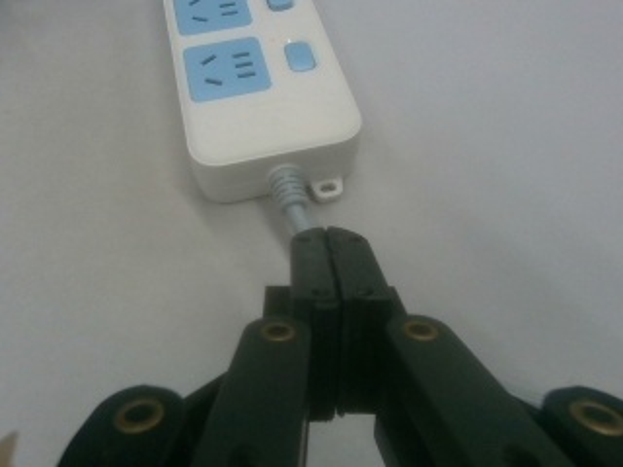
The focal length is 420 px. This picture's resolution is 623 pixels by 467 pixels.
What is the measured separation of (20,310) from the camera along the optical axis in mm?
157

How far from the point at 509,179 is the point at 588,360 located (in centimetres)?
8.0

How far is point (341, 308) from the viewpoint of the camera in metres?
0.080

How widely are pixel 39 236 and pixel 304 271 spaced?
0.140 metres

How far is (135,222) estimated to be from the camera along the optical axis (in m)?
0.177

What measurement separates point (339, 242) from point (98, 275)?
11.1 cm

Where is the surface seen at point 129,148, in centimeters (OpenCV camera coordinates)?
(-8.6, -4.0, 19.4)

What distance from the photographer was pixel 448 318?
16.5cm

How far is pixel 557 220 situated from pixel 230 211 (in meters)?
0.141

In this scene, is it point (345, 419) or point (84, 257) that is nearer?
point (345, 419)

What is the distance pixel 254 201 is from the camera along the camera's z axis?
18.4 cm

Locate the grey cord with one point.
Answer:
(289, 205)

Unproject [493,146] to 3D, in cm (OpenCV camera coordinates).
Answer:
(8.5, -4.1, 20.4)

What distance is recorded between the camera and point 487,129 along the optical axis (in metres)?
0.209

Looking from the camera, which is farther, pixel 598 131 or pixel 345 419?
pixel 598 131

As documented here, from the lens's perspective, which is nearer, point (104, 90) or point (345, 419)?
point (345, 419)

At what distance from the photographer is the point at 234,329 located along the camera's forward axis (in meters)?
0.159

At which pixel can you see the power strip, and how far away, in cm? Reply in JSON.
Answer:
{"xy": [259, 88], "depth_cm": 17.5}

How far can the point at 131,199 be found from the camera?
18.2 centimetres
